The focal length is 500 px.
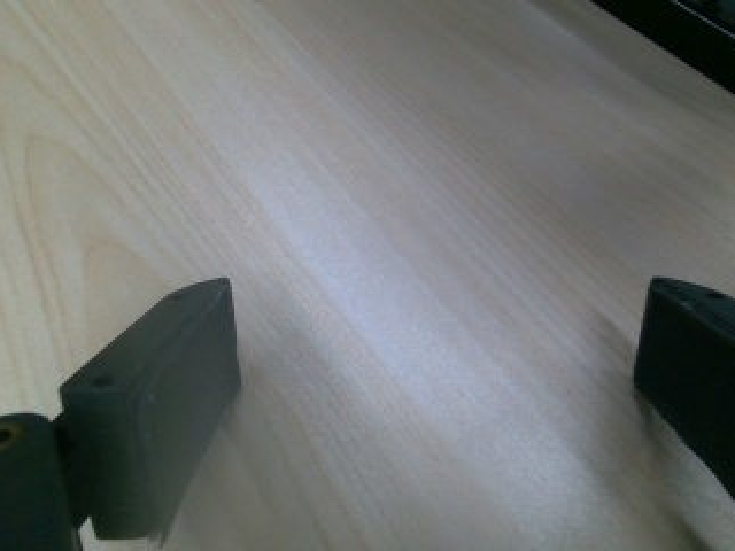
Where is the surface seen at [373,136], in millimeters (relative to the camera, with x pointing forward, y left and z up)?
(134, -2, 37)

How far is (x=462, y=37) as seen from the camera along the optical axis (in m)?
0.15

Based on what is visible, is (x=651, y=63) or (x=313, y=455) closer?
(x=313, y=455)

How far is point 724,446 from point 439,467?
46 millimetres

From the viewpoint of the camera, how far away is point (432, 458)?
0.09 meters

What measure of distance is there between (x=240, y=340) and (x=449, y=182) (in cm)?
6.3

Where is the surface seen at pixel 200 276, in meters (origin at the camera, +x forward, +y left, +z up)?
(0.116, 0.038, 0.000)

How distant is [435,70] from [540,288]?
75mm

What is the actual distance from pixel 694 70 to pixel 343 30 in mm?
105

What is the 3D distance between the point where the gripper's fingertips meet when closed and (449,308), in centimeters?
0.5

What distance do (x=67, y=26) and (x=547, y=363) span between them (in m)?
0.18

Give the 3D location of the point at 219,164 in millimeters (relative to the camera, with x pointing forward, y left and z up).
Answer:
(132, 38, 29)

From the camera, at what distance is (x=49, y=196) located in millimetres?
130

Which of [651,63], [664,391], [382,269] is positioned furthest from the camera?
[651,63]

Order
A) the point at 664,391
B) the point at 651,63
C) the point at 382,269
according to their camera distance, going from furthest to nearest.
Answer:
1. the point at 651,63
2. the point at 382,269
3. the point at 664,391

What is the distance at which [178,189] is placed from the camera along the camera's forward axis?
0.13 m

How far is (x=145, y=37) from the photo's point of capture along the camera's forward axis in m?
0.16

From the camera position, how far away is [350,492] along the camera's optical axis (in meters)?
0.09

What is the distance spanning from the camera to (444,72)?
5.69 inches

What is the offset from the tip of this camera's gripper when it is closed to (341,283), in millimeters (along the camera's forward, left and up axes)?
(1, 20, 5)

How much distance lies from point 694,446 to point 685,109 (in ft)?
0.33

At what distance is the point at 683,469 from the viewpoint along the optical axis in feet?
0.29

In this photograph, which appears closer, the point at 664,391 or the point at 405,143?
the point at 664,391

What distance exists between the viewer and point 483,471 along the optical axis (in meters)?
0.09

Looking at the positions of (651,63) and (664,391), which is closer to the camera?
(664,391)

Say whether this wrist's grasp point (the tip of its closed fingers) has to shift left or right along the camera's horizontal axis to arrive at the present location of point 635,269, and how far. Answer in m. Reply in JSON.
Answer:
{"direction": "right", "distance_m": 0.046}

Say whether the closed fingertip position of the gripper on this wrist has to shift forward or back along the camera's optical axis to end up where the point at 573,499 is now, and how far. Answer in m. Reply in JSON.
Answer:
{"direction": "back", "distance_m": 0.023}
